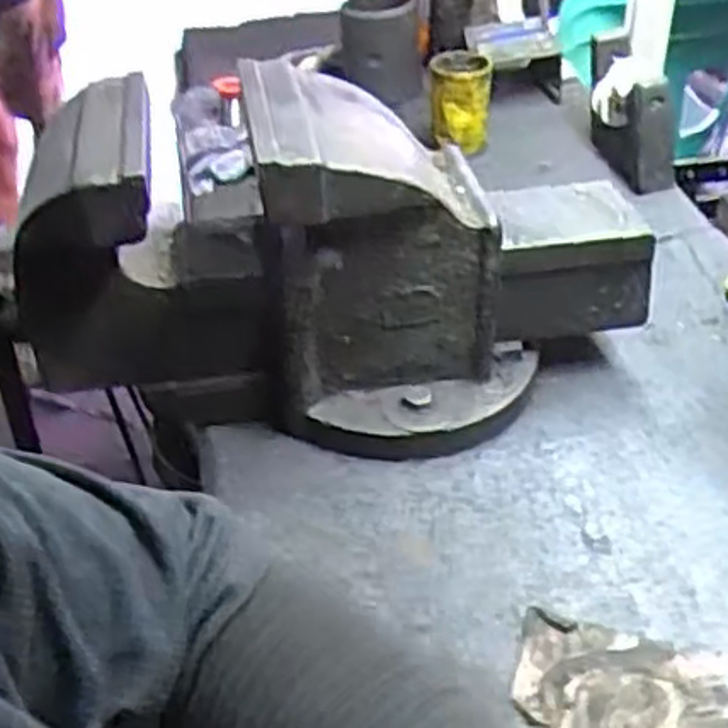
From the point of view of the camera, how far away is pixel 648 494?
0.821 meters

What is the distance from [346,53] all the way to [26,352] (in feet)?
2.950

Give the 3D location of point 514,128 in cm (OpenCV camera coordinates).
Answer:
(21.1, -33.0, 140.7)

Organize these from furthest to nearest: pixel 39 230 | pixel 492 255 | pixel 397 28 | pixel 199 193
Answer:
pixel 397 28
pixel 199 193
pixel 492 255
pixel 39 230

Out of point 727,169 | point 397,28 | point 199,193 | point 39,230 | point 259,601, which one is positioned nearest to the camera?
point 259,601

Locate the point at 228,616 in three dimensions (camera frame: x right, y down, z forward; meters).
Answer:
(-0.044, 0.081, 0.329)

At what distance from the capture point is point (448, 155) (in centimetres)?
89.3

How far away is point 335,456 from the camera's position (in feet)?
2.822

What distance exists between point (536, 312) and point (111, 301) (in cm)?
36.3

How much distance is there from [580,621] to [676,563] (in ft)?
0.319

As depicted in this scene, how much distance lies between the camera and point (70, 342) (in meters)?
0.853

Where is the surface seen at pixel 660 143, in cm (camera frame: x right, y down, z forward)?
(34.6, -25.7, 117.2)

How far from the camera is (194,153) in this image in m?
1.428

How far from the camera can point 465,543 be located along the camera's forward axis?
30.90 inches

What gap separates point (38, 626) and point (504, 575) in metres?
0.507

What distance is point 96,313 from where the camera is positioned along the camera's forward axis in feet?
2.728

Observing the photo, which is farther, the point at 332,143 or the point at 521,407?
the point at 521,407

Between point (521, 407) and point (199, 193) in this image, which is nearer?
point (521, 407)

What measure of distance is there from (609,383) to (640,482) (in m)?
0.133

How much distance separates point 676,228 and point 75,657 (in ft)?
3.316

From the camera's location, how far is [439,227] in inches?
31.15

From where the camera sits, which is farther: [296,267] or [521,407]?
[521,407]

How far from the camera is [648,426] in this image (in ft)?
2.919
